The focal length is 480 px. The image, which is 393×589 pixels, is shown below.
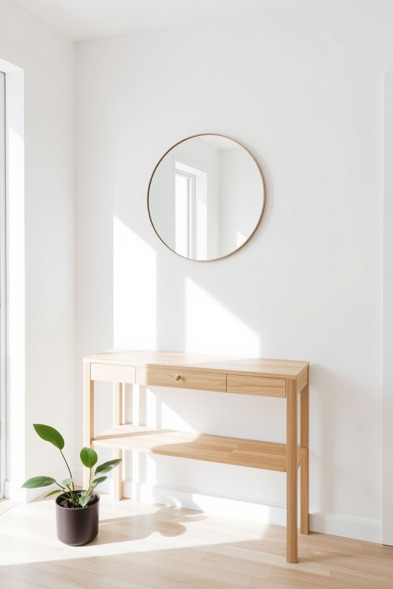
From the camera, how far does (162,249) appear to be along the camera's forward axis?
2689 millimetres

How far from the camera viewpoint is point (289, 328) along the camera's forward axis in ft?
7.98

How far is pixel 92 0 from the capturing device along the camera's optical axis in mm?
2404

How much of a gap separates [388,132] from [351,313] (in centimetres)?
84

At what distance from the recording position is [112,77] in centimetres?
278

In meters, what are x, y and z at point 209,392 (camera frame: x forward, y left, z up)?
(2.61, -0.07, -0.53)

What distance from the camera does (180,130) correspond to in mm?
2621

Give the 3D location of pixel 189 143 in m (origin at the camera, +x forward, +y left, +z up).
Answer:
(2.58, 0.03, 0.81)

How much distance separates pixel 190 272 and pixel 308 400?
0.90 meters

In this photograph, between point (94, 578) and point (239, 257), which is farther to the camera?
point (239, 257)

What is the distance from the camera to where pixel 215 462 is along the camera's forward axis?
2.27 metres

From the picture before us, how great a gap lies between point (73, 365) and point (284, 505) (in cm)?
144

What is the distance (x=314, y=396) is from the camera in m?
2.39

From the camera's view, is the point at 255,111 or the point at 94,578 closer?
the point at 94,578

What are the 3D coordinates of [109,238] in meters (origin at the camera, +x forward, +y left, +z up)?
(2.82, 0.51, 0.33)

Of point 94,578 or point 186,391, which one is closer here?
point 94,578

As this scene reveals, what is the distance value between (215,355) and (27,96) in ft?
5.55

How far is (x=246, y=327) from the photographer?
2.52 m

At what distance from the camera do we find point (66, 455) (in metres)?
2.90

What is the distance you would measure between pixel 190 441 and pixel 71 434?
867mm

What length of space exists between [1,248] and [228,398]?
1.45 metres
